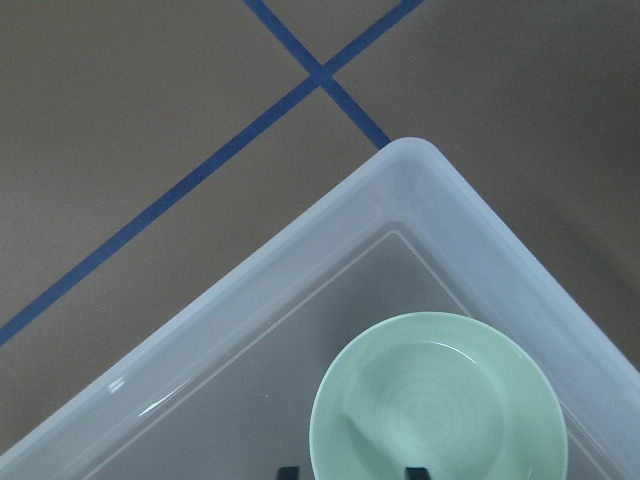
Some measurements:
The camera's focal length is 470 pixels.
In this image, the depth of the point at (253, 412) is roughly 27.3 centimeters.
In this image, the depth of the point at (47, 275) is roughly 30.2 centimeters.
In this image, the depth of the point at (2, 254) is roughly 30.7 centimeters.
